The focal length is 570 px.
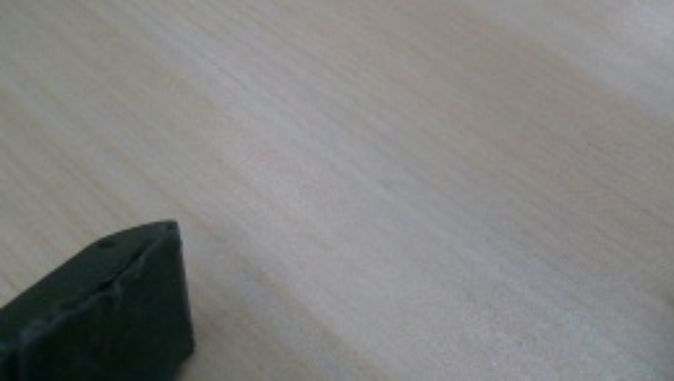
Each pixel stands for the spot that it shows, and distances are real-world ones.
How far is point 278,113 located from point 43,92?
5.2cm

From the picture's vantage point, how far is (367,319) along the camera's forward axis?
0.326 ft

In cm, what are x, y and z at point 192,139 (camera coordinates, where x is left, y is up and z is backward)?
(2.9, 1.0, -12.1)

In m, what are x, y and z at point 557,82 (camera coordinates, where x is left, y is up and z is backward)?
(-0.048, 0.023, -0.118)

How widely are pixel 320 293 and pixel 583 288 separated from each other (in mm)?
47

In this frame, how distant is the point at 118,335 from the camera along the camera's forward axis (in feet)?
0.23

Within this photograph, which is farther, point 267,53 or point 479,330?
point 267,53

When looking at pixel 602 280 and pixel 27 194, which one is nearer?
pixel 602 280

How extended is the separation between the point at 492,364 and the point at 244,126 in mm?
68

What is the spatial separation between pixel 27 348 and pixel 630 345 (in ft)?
0.29

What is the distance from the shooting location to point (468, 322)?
97 millimetres

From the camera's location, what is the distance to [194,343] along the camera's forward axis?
100 mm

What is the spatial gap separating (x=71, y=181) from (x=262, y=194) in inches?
1.51

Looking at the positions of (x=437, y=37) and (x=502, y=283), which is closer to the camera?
(x=502, y=283)

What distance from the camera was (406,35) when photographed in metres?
0.13

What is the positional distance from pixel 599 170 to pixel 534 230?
0.02m

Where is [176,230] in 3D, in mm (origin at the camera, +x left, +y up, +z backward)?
(22, -6, -81)

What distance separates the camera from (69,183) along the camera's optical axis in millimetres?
119

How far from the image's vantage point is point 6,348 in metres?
0.06

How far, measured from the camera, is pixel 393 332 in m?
0.10

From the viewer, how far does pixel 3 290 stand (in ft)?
0.36
